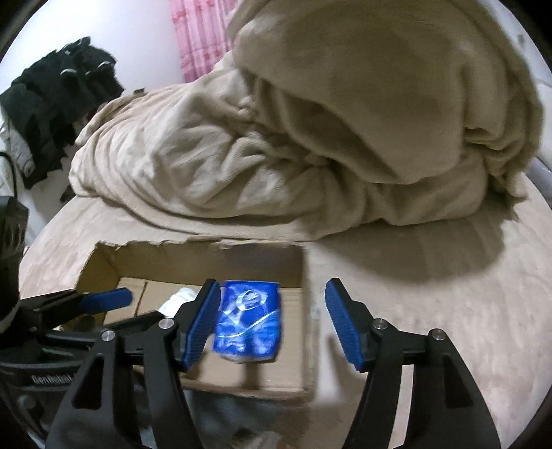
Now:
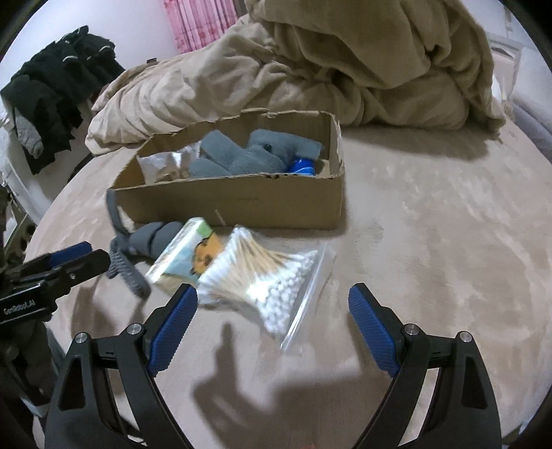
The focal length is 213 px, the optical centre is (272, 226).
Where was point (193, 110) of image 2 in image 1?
[155, 190]
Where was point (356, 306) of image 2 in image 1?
on the gripper
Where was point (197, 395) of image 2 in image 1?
out of view
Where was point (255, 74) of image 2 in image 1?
[223, 157]
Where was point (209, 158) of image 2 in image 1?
hidden
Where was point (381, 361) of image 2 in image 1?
on the gripper
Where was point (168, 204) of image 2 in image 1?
hidden
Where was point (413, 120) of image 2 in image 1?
[426, 217]
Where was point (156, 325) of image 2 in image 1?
on the gripper
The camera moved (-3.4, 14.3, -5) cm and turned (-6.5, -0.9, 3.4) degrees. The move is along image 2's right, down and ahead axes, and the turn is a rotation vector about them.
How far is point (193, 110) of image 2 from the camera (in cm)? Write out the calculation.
Match in image 1: (155, 190)
Lens distortion: too large to triangulate
Depth by eye ≈ 34.3 cm
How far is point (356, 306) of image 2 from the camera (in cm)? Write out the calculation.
Match in image 1: it moves with the camera, so can't triangulate
Depth by eye ≈ 10.2 cm
